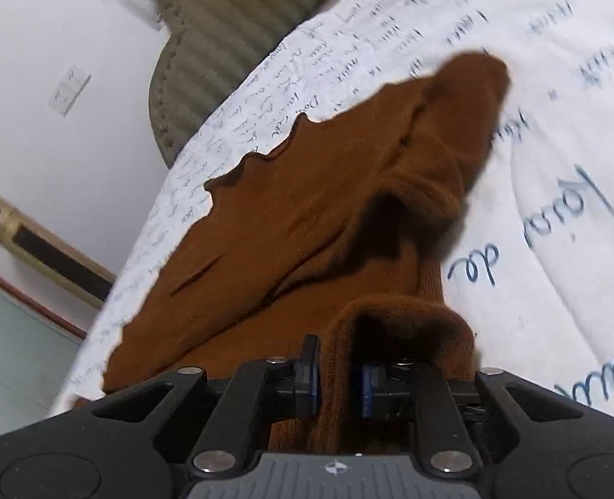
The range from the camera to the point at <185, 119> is 1306 mm.
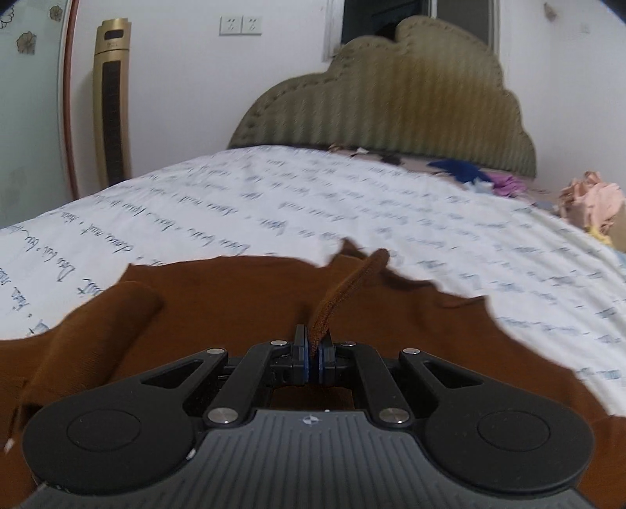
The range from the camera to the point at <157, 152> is 1036 mm.
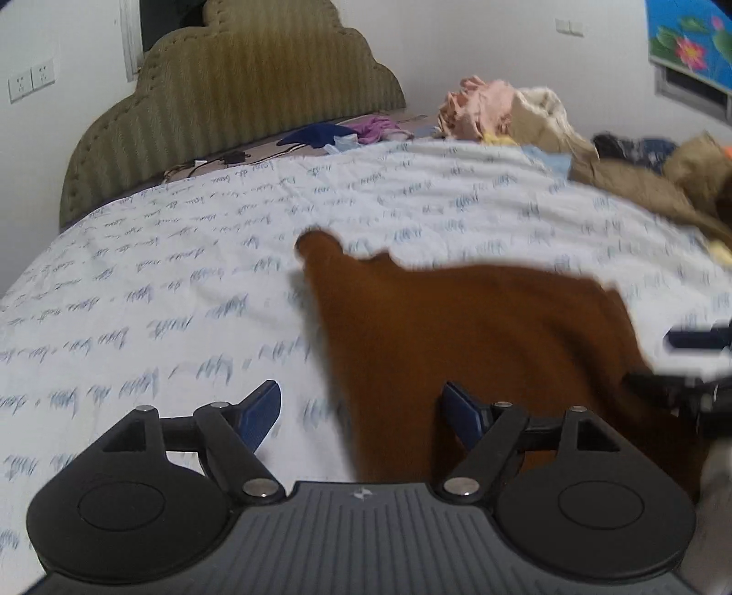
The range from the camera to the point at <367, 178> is 532 mm.
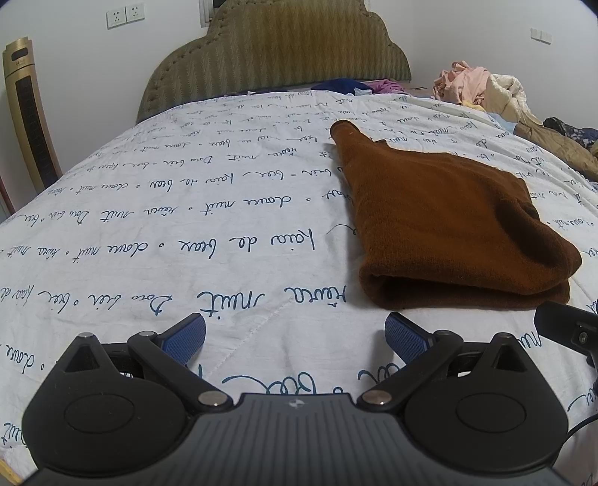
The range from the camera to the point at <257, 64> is 1178 mm.
